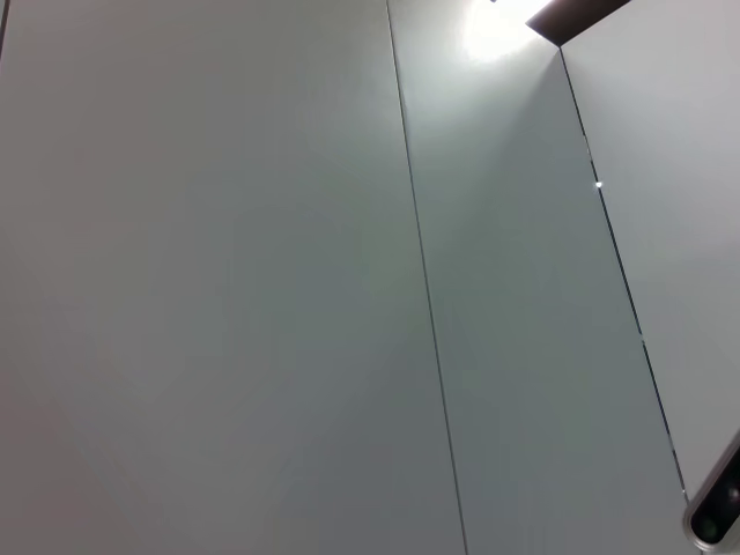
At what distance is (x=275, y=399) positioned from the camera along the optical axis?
53.8cm

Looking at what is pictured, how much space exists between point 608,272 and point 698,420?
21.3cm

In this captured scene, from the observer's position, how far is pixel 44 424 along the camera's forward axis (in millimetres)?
432

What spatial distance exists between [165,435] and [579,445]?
478 millimetres

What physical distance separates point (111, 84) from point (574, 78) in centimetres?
72.7

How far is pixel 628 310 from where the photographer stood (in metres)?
0.937

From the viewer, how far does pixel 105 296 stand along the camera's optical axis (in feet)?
1.581

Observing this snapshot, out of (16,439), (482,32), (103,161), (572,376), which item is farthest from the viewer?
(482,32)

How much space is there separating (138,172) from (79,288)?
10.5 cm

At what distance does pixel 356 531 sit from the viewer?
544mm

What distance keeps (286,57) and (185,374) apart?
0.335 metres

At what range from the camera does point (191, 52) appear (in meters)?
0.602

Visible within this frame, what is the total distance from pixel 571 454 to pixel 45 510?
1.751 feet

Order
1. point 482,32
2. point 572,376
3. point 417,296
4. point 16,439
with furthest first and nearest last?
point 482,32 → point 572,376 → point 417,296 → point 16,439

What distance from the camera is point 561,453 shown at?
74.5 cm

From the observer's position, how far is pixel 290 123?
0.649 meters

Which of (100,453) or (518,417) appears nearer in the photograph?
(100,453)

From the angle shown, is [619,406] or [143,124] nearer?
[143,124]

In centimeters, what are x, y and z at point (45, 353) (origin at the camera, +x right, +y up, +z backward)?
(-19.9, -4.6, -44.7)

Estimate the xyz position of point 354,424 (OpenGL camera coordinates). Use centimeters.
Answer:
(-0.6, -11.9, -57.9)

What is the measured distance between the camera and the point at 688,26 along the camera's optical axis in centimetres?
91.8

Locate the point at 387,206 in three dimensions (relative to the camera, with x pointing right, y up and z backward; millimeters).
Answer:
(25, 74, -699)

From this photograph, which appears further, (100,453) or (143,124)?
(143,124)
